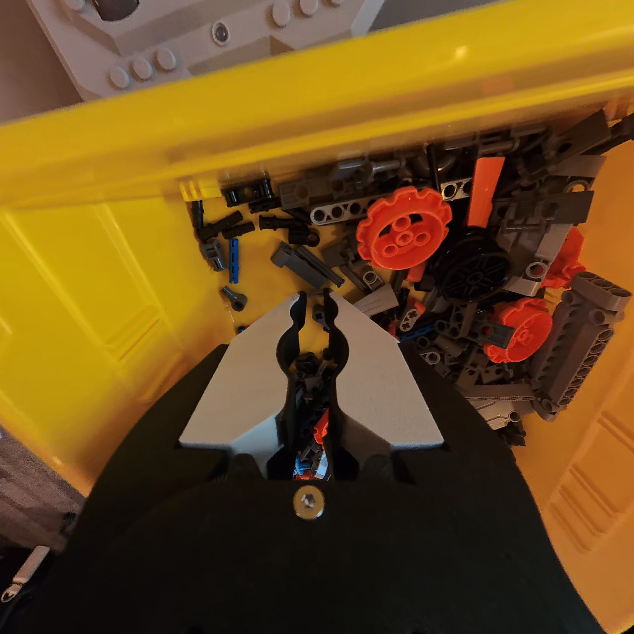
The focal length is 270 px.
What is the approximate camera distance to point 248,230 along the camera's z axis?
13.2cm

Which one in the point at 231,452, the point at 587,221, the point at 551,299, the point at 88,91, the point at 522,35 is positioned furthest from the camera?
the point at 551,299

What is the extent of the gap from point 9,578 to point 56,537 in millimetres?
379

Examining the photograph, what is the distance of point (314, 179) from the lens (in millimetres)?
114

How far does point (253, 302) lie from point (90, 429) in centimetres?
9.6

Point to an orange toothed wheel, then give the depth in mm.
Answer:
[403, 228], 110 mm

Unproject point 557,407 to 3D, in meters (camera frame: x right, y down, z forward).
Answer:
(0.137, 0.052, 0.151)

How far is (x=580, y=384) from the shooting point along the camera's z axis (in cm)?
13.8

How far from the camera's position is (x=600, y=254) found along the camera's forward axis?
0.12m

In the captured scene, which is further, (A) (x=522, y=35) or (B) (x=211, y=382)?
(B) (x=211, y=382)

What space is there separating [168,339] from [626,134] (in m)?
0.18

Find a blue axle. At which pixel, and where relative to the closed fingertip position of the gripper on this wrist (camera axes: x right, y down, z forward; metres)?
[233, 255], offset (-0.043, -0.018, -0.015)

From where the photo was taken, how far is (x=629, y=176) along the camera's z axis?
108 millimetres

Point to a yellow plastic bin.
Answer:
[103, 260]

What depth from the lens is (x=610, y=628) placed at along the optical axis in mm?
151

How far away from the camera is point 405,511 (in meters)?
0.05

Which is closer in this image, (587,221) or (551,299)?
(587,221)

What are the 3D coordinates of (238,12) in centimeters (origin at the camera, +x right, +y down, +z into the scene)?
(-2.2, -8.6, 7.5)

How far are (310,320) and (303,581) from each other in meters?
0.13

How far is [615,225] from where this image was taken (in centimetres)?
11.6
